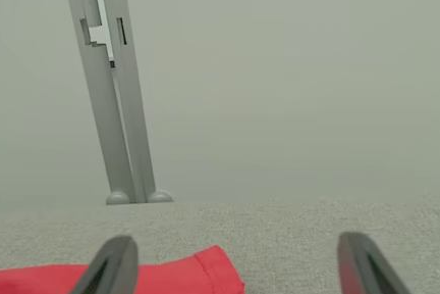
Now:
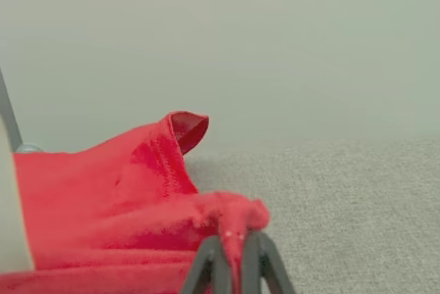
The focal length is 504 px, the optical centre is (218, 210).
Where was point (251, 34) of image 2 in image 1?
[354, 102]
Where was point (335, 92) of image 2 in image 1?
[427, 151]
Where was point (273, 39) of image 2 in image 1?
[374, 106]
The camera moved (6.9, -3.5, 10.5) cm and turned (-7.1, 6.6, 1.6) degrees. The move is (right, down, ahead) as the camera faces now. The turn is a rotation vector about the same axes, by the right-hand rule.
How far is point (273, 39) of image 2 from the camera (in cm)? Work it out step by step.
Same point in image 1: (374, 106)
Lens distortion: small
With the camera's turn undone = (374, 106) rotated by (7.1, -6.6, -1.6) degrees = (313, 39)
Shift in x = 313 − 273 = 40 px
Pixels from centre = 313 − 218 = 95 px
Depth = (focal length × move right − pixels from centre × move ahead) / shift = (504 × 6.9 − 95 × 10.5) / 40 = (3477.6 − 997.5) / 40 = 2480.1 / 40 = 62.0 cm
